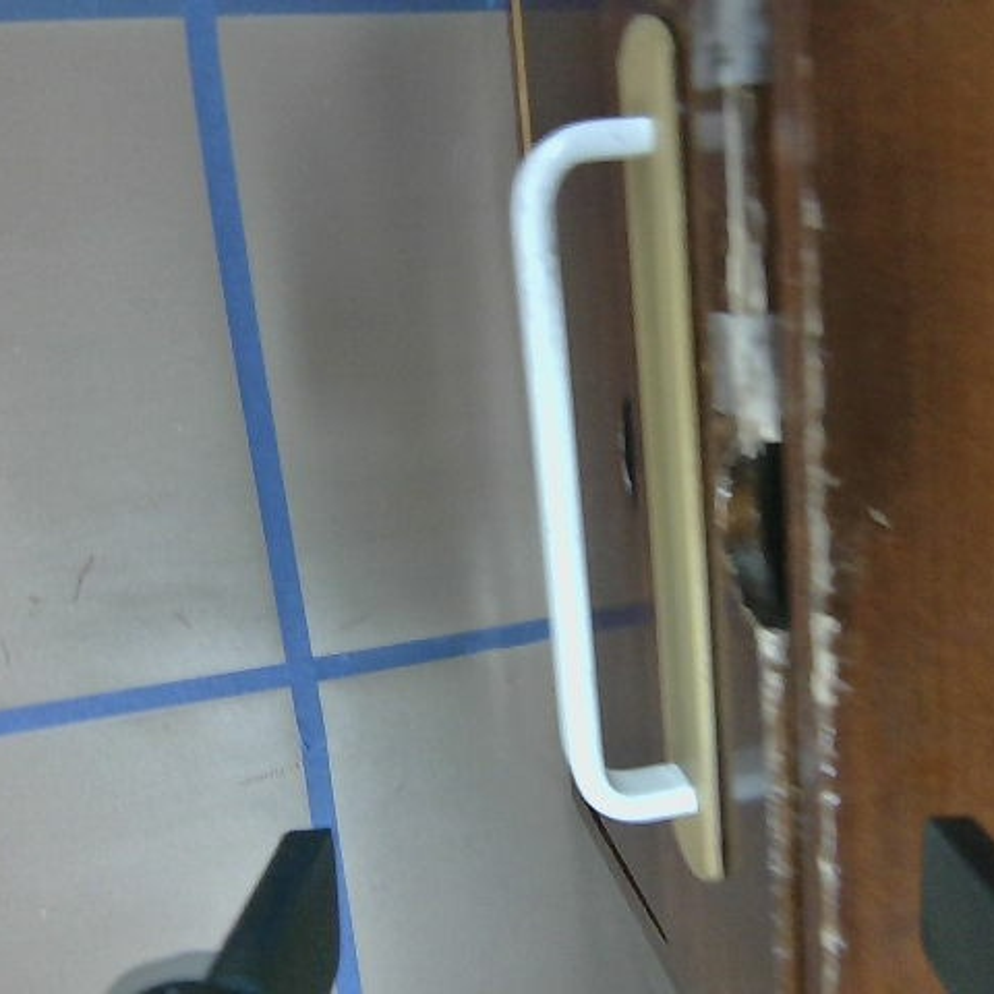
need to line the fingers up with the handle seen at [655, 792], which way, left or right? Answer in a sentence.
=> With the gripper as reference, the handle seen at [655, 792] sits to the right.
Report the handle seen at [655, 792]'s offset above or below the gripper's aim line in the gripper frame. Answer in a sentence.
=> The up/down move of the end effector in its own frame that lines it up with the handle seen at [655, 792] is 0.024 m down.
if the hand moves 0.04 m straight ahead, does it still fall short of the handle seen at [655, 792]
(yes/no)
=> Yes.
